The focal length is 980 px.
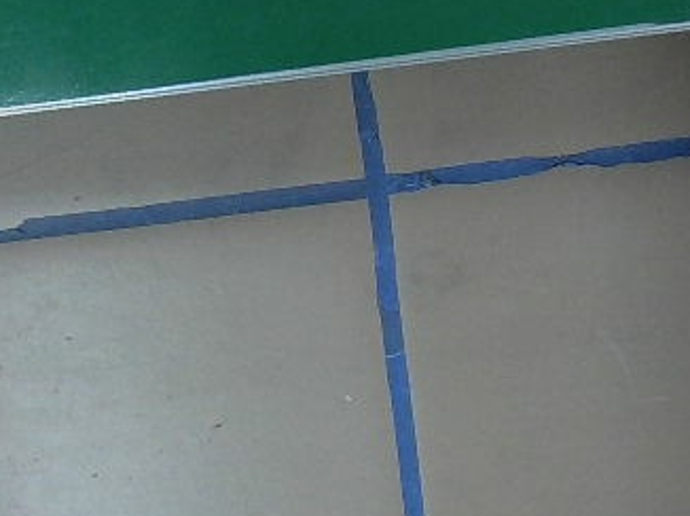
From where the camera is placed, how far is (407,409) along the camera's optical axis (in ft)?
1.63

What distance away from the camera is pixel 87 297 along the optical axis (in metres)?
0.49

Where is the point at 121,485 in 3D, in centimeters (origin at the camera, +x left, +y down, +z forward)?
(11.5, 11.7, 50.1)

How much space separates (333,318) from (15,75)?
186mm

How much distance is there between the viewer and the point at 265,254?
492 millimetres

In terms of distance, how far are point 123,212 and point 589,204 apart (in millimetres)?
232

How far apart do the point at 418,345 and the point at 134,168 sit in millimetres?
167

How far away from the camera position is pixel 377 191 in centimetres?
48.9

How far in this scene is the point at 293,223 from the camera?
0.49 metres

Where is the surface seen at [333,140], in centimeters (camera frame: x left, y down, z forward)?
(0.6, -5.8, 48.8)

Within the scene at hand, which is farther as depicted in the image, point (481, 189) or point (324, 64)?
point (481, 189)

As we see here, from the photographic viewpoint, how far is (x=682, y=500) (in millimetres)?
496

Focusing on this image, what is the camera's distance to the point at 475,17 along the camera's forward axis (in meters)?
0.41

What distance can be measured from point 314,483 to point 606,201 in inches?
8.09

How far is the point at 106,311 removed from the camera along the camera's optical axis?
0.49m

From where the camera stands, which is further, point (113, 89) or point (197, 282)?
point (197, 282)

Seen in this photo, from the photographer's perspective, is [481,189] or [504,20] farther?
[481,189]

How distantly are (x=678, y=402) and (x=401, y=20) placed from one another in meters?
0.24

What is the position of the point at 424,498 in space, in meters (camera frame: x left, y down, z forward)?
(-0.041, 0.124, 0.498)

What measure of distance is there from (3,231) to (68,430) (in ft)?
0.34

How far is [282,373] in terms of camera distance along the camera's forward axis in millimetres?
496
